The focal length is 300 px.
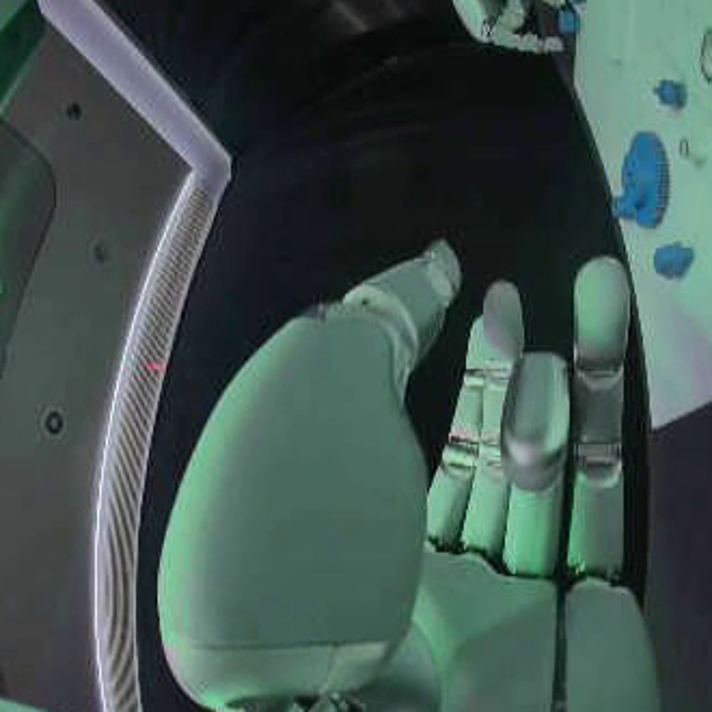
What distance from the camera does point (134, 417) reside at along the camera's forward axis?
36.34 inches

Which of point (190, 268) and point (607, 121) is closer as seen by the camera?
point (607, 121)

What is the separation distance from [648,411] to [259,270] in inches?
37.10

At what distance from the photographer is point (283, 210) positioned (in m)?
0.93

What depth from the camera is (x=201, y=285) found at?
1073 mm

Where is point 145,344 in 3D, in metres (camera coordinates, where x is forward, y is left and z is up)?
(0.979, 0.794, 0.048)

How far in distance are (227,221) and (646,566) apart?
1.36 m

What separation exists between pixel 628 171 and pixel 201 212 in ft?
4.64

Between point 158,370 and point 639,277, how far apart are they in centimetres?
130.3

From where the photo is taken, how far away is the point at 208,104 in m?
1.09

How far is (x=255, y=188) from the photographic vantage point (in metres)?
1.08

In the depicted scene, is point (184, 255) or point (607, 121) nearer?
point (607, 121)

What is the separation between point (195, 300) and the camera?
106.5 cm

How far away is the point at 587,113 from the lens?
0.667 ft

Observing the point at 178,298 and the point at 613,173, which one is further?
the point at 178,298

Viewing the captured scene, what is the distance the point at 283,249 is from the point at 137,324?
62.1cm

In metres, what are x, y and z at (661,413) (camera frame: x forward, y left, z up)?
(0.134, -0.213, -0.028)

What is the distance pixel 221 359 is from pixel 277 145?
74.3cm

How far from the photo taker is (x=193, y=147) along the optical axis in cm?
110.7

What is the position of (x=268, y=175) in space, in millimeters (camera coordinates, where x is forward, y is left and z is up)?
(1061, 348, 554)

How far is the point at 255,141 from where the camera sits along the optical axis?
4.087 feet
